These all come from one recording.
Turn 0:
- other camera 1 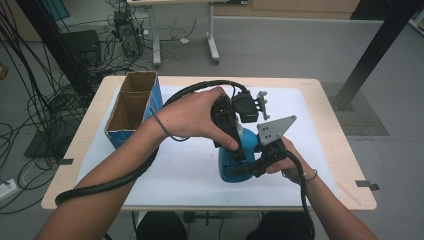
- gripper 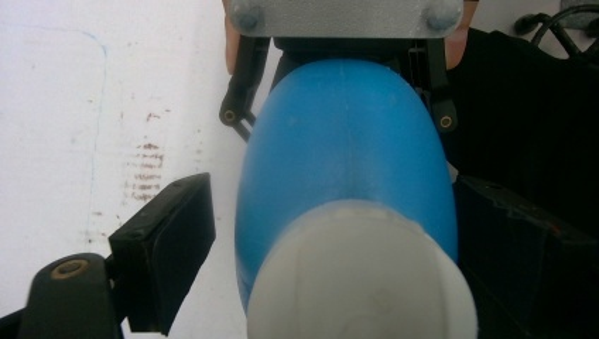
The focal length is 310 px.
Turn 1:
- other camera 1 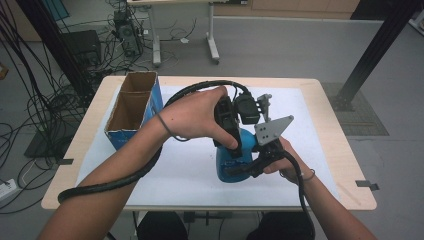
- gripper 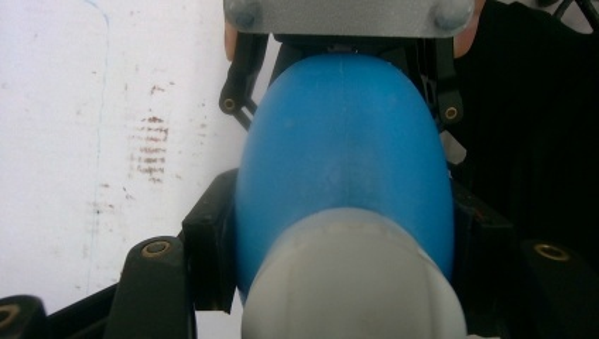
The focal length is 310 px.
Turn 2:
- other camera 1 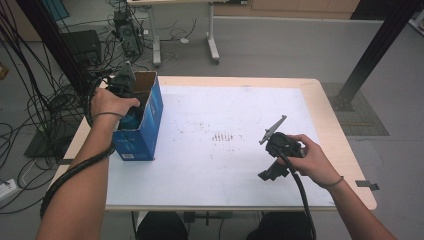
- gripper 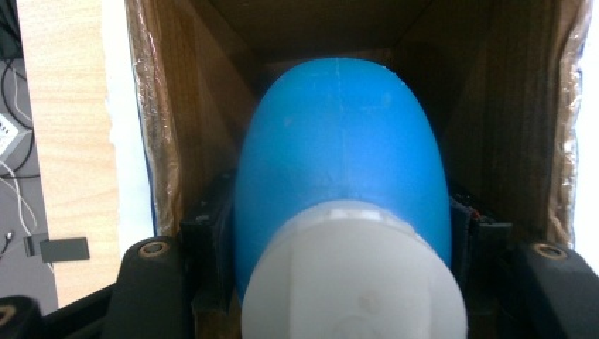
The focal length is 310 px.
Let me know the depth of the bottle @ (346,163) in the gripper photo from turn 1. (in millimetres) 59 mm
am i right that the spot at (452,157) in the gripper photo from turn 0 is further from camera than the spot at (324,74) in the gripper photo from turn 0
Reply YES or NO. YES
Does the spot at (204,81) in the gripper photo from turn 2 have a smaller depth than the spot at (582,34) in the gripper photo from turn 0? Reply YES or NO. YES
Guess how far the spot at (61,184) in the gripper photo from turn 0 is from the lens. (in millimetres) 339 mm
